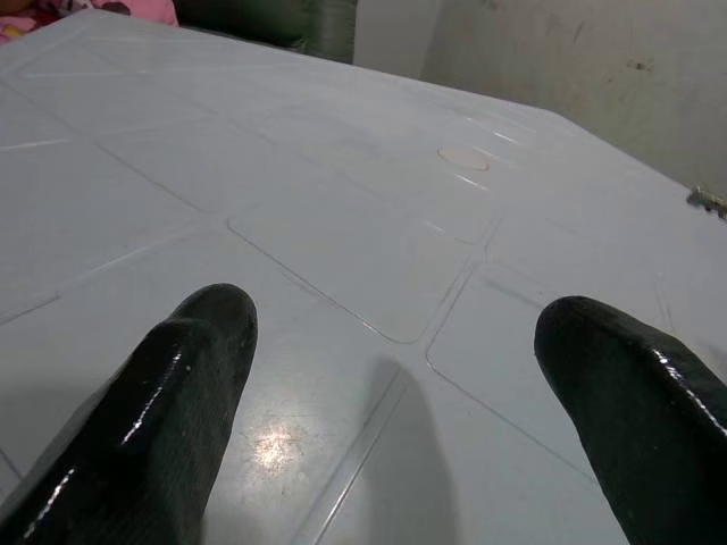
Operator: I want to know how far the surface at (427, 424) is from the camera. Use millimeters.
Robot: About 150mm.
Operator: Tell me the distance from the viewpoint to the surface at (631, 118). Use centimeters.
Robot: About 91.2cm.
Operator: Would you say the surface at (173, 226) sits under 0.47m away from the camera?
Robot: Yes.
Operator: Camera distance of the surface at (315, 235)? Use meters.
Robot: About 0.236m.
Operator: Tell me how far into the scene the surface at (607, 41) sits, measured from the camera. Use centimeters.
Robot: About 96.2cm.
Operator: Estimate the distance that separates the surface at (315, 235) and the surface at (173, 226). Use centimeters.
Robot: About 6.7cm.
